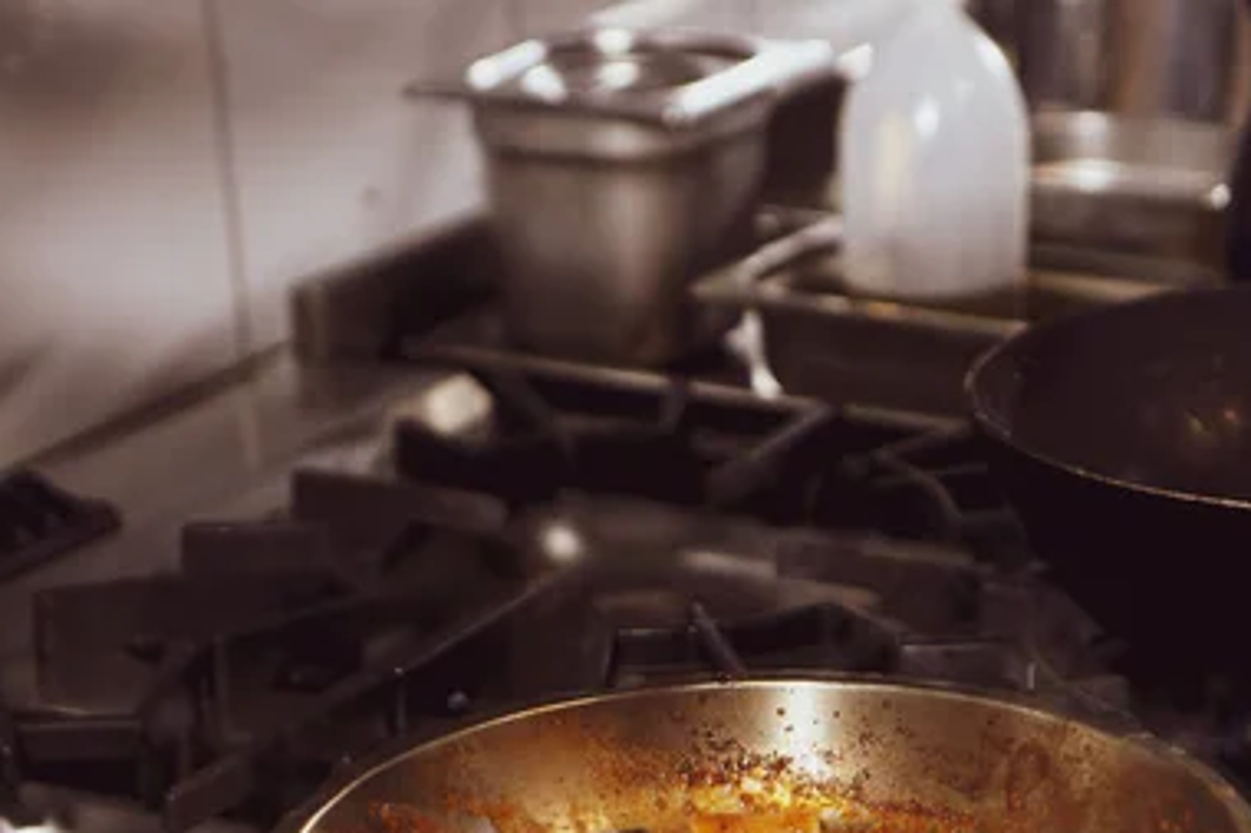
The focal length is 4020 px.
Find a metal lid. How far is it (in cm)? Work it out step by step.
Pixel: (637, 74)
Edges: (413, 87), (834, 67)
Size in the image = √((834 - 413)² + (87 - 67)²) = 421 px
Physical size ≈ 19.1 cm
Depth = focal length × physical size / size in the image = 4020 × 19.1 / 421 = 182.4 cm
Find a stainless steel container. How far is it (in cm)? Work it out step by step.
Pixel: (893, 330)
Edges: (709, 304), (1209, 278)
Size in the image = √((1209 - 709)² + (304 - 278)²) = 501 px
Physical size ≈ 21.8 cm
Depth = focal length × physical size / size in the image = 4020 × 21.8 / 501 = 174.9 cm
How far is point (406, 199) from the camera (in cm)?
192.8
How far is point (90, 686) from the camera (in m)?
1.482
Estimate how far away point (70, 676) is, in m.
1.484
